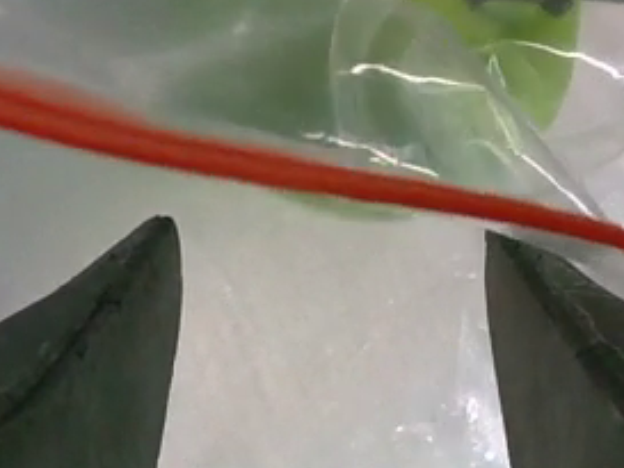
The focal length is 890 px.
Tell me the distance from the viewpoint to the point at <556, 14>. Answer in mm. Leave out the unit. 162
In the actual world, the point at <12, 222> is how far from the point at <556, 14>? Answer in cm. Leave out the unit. 10.8
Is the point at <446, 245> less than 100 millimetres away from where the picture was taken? no
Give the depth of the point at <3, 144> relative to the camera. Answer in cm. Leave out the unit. 16.5
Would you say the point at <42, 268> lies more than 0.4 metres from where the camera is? no
